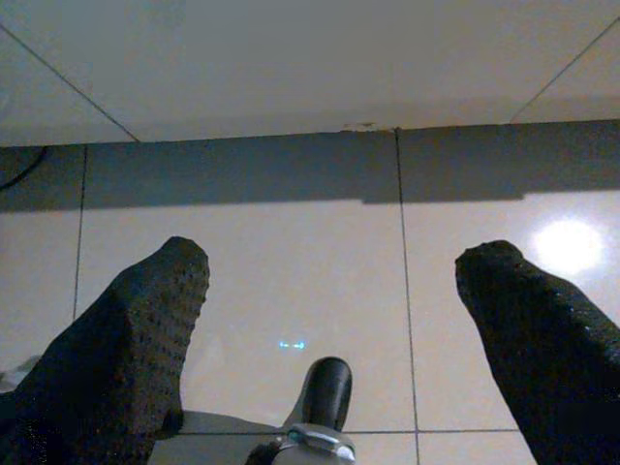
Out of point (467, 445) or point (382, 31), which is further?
point (467, 445)

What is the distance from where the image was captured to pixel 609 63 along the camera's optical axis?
0.466 meters

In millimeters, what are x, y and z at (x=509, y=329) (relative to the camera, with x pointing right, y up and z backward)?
(41, -21, -79)

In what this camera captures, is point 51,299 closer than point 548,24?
No

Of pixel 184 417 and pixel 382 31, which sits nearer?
pixel 382 31

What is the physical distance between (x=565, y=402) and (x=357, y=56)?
1.426 feet

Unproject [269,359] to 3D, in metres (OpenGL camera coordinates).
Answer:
(-0.065, -0.215, -0.636)

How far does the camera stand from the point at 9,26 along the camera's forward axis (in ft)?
1.245

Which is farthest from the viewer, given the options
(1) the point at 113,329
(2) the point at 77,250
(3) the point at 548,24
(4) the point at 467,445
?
(2) the point at 77,250

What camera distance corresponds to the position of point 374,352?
62.6 centimetres

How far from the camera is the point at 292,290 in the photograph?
652 millimetres

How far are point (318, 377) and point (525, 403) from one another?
0.568m

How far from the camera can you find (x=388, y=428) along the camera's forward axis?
1.991 feet

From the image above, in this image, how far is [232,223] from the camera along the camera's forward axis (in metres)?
0.684

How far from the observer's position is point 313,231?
2.195 ft

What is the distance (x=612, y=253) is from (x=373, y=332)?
0.420 m

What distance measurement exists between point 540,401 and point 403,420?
2.003ft

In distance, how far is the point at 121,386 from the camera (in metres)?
0.063

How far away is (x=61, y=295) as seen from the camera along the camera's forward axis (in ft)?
2.221

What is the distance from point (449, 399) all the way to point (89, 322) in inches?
25.55

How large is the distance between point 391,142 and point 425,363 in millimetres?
375

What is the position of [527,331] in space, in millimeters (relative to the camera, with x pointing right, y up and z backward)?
(41, -20, -73)

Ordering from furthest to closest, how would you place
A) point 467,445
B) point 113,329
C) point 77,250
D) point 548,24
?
point 77,250 → point 467,445 → point 548,24 → point 113,329
